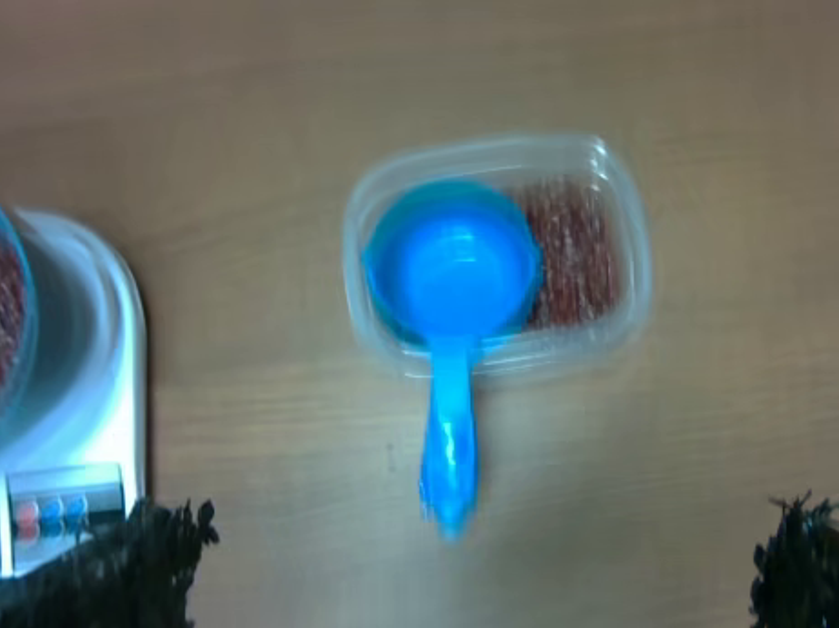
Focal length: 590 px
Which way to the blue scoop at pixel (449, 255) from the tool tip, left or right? I'm going with left.
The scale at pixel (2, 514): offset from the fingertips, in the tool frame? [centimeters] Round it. You'd move 28 cm to the left, 17 cm down and 19 cm forward.
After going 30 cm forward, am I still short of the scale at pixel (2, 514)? No.
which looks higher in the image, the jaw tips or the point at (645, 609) In the image, the jaw tips appear higher than the point at (645, 609).
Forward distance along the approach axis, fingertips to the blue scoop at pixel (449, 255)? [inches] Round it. Looks like 10 in.
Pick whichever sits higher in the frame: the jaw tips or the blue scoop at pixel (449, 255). The blue scoop at pixel (449, 255) is higher in the frame.
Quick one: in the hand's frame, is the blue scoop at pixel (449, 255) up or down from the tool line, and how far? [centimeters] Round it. The gripper should go 4 cm down.
